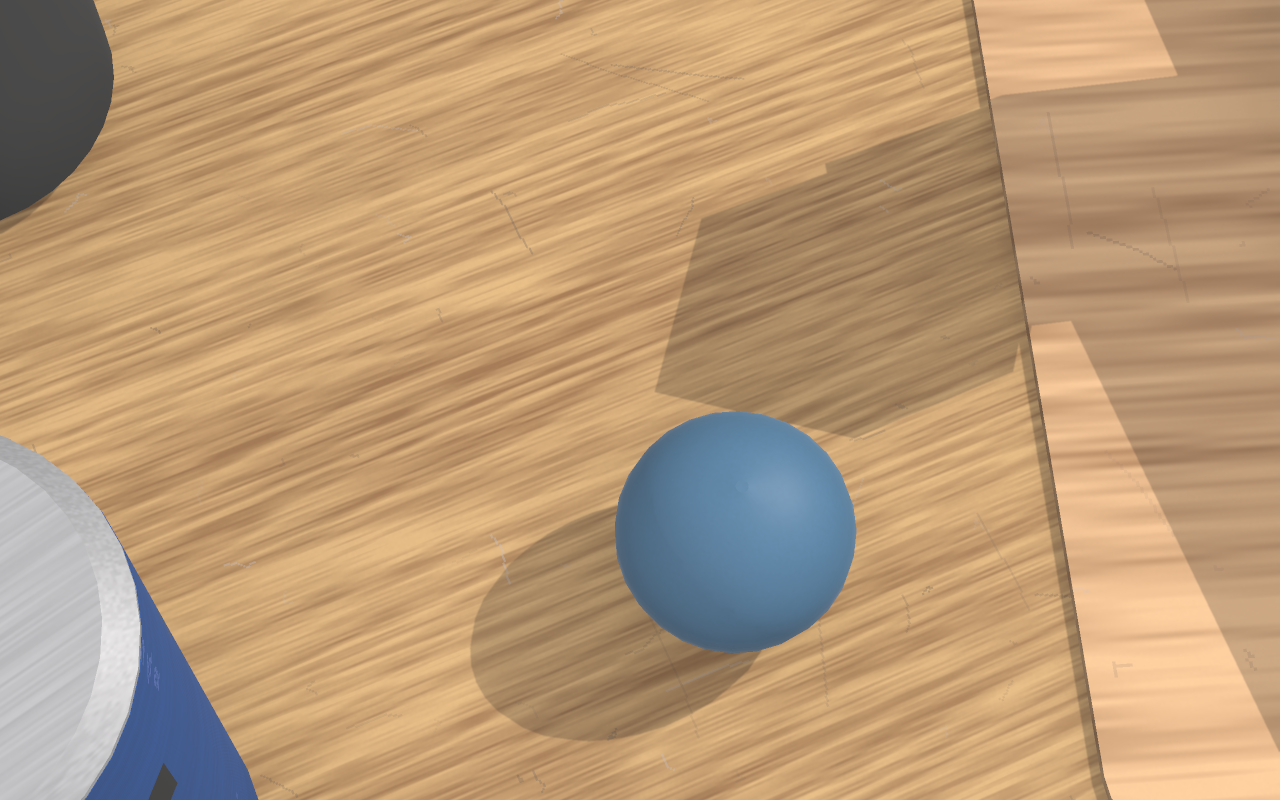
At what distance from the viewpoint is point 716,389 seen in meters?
0.428

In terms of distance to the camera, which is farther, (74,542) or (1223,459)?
(1223,459)

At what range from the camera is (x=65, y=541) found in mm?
283

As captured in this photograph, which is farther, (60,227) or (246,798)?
(60,227)

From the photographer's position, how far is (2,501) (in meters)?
0.285

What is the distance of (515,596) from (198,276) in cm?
9.2

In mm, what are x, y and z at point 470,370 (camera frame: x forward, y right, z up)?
(428, -33, 6)

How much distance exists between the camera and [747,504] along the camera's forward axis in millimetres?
372

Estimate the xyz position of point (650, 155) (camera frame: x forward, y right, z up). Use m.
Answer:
(0.449, 0.002, 0.050)

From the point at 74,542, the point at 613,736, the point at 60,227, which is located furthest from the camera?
the point at 60,227

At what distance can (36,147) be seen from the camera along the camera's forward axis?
1.385ft

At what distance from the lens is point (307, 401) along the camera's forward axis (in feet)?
1.395

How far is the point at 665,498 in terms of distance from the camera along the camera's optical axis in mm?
377

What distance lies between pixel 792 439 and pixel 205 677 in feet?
0.380

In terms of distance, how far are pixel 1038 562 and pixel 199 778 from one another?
0.168 m

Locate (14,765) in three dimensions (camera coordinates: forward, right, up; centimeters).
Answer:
(27.1, -7.7, -4.5)

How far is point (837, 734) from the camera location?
400 mm

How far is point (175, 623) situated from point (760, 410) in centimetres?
11.7

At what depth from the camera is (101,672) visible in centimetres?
27.6

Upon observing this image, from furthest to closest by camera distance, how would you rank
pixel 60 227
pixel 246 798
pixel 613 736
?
pixel 60 227 > pixel 613 736 > pixel 246 798

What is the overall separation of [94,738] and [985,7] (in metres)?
0.265

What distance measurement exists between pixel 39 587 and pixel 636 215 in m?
0.189
